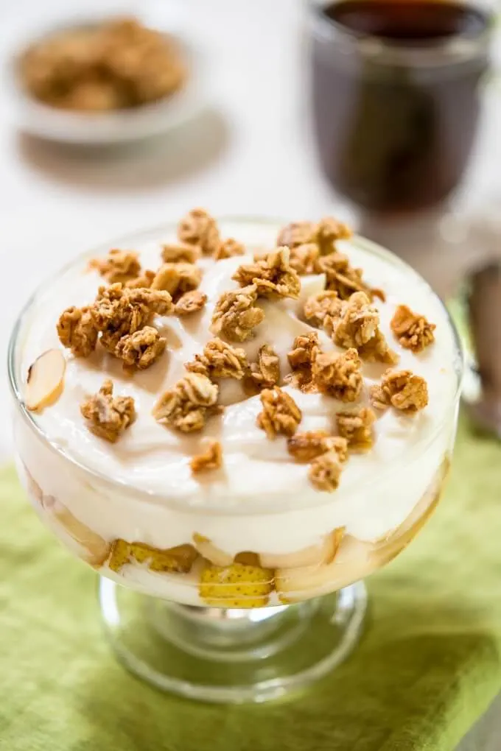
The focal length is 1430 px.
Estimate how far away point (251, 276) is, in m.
0.354
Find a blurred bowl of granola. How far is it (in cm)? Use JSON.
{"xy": [105, 77], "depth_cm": 57.3}
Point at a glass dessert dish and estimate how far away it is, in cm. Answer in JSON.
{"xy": [234, 448], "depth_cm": 32.5}
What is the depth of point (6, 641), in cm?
38.4
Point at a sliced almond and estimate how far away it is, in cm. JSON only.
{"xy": [45, 380], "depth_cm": 34.1}
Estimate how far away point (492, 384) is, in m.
0.453
